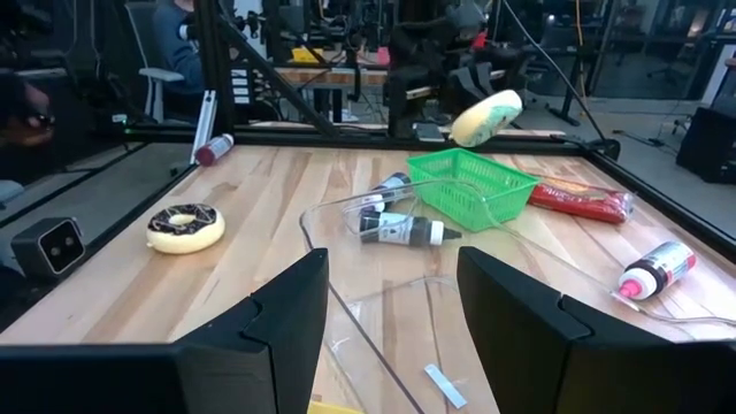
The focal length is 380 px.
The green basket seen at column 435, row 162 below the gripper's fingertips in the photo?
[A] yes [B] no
[B] no
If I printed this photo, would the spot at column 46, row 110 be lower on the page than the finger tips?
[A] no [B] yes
[A] no
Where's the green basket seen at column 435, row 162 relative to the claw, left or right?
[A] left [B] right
[B] right
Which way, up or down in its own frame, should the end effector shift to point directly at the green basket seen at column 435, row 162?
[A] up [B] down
[B] down
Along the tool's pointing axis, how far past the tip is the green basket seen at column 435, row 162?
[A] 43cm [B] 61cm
[A] 43cm
